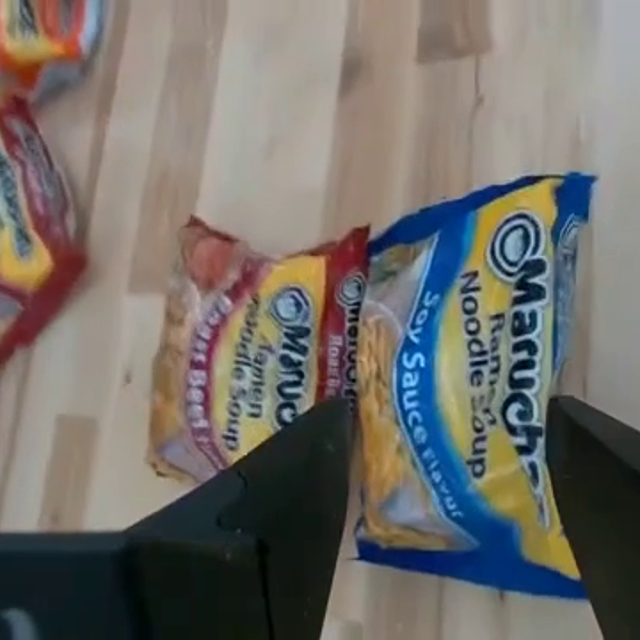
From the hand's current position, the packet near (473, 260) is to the right.
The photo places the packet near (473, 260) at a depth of 199 mm.
